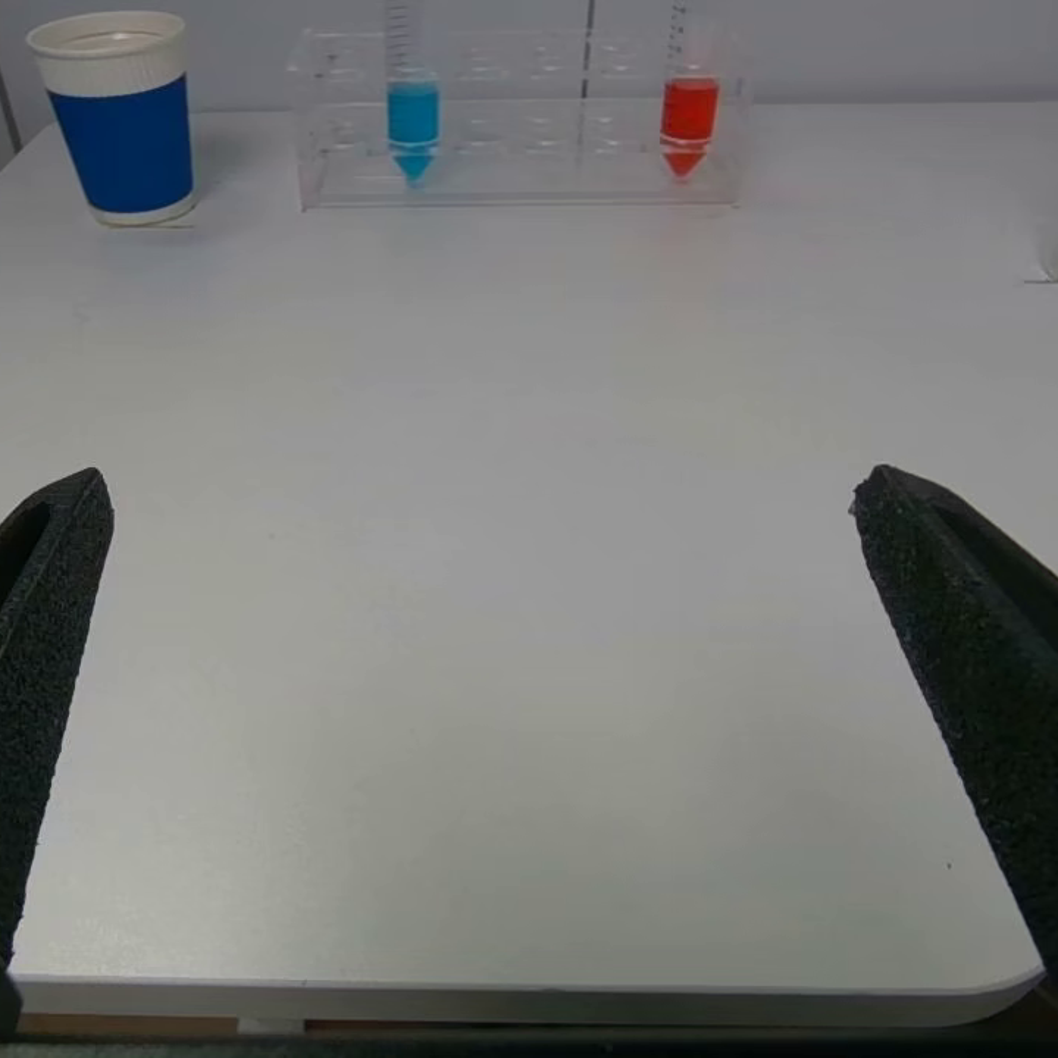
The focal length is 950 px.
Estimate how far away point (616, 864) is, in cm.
22.6
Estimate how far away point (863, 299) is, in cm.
43.5
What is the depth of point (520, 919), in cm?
21.7
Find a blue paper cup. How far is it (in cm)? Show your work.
Location: (108, 53)
Edge pixels: (58, 122), (187, 114)
Size in pixels = sqrt((187 - 58)^2 + (122 - 114)^2) = 129 px
Actual size ≈ 6.5 cm
Depth = focal length * actual size / size in pixels = 950 * 6.5 / 129 = 47.9 cm
